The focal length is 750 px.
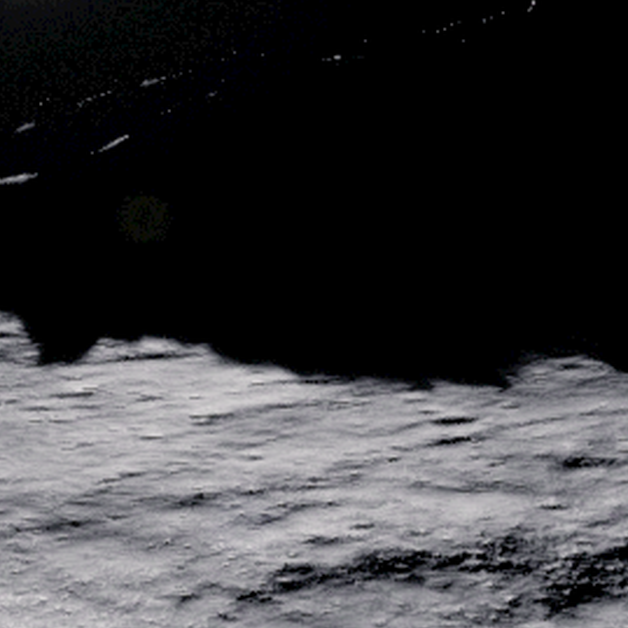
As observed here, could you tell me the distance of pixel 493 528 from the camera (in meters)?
11.1

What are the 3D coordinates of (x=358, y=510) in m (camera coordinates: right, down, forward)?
(0.60, 3.08, 11.67)

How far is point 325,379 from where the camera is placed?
59.6 ft

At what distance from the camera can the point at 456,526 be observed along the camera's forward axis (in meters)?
11.1

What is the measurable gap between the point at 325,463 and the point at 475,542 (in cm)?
346

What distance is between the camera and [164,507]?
11709mm

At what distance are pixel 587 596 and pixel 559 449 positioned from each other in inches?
173

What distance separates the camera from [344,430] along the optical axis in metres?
15.0

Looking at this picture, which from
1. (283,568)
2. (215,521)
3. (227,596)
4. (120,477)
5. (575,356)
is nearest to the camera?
(227,596)

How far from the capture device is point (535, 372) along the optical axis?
1756cm

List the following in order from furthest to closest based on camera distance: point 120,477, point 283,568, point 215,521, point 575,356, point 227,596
1. point 575,356
2. point 120,477
3. point 215,521
4. point 283,568
5. point 227,596

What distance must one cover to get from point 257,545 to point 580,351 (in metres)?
10.8

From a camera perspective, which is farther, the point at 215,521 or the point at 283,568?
the point at 215,521

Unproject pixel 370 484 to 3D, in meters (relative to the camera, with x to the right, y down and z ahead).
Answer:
(0.83, 2.88, 12.58)

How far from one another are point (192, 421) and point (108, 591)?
660cm

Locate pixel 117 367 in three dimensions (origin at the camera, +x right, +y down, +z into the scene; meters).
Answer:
(-5.53, 1.57, 20.10)

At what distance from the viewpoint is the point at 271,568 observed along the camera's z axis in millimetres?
10010

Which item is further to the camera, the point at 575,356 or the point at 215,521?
the point at 575,356

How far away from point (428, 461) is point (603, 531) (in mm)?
3180

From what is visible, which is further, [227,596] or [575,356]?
[575,356]

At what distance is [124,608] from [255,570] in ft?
6.04

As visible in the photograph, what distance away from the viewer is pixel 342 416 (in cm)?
1571

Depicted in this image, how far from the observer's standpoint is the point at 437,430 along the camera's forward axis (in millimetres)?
14719
